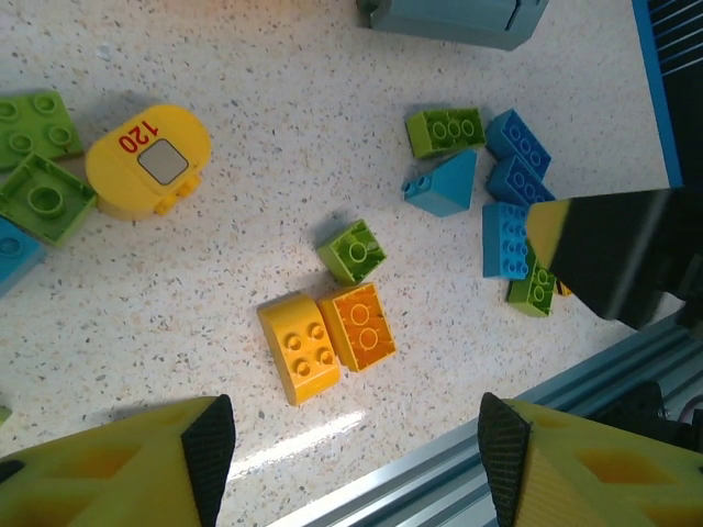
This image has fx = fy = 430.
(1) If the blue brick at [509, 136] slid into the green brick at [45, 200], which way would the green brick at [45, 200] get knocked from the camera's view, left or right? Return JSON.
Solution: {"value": "left"}
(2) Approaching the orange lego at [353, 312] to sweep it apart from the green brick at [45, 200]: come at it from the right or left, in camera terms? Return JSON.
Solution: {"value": "left"}
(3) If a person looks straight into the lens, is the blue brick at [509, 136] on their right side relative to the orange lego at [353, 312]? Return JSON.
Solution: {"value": "no"}
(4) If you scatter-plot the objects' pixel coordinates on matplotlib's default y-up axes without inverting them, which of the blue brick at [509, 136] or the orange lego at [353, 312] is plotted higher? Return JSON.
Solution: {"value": "the orange lego"}
